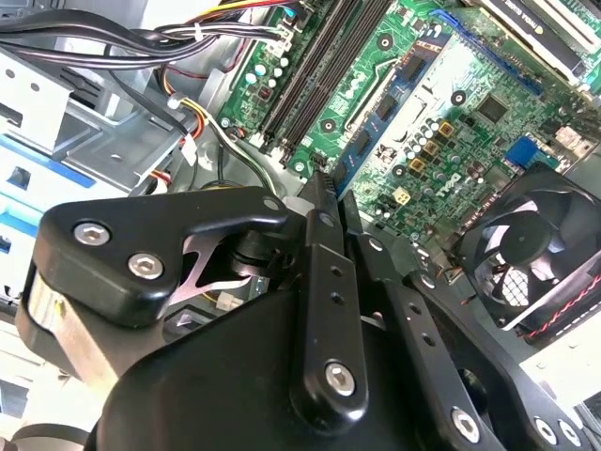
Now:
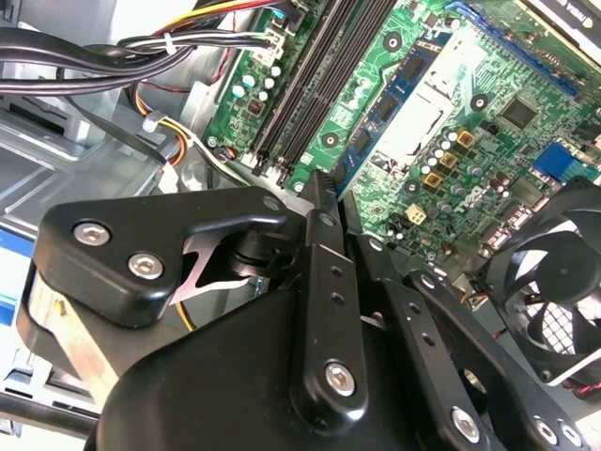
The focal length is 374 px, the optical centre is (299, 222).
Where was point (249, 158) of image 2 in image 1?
[257, 137]
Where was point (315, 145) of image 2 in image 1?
[315, 129]
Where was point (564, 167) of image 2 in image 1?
[530, 157]
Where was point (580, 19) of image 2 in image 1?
[533, 26]
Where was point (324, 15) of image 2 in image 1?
[327, 16]
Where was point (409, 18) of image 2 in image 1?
[400, 22]
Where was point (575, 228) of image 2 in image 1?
[535, 208]
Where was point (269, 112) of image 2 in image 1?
[276, 97]
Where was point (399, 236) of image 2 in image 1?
[386, 215]
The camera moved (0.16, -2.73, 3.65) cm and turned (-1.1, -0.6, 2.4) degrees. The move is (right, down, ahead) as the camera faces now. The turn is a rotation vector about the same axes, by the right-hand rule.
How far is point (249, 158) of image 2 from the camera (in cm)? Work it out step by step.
In image 1: (257, 137)
Lens distortion: small
Corrected for the turn = (257, 137) rotated by (1.1, 0.6, -2.4) degrees = (257, 131)
Parallax in y = 131 − 158 = -27 px
Pixels from centre = 131 − 222 = -91 px
Depth = (focal length × move down − pixels from centre × move ahead) ÷ parallax = (374 × (-2.73) − (-91) × 3.65) ÷ (-27) = (-1021.02 − (-332.15)) ÷ (-27) = -688.87 ÷ (-27) = 25.5 cm
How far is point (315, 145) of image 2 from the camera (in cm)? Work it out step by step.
In image 1: (315, 129)
Lens distortion: small
Corrected for the turn = (315, 129) rotated by (1.1, 0.6, -2.4) degrees = (315, 121)
Parallax in y = 121 − 145 = -24 px
Pixels from centre = 121 − 222 = -101 px
Depth = (focal length × move down − pixels from centre × move ahead) ÷ parallax = (374 × (-2.73) − (-101) × 3.65) ÷ (-24) = (-1021.02 − (-368.65)) ÷ (-24) = -652.37 ÷ (-24) = 27.2 cm
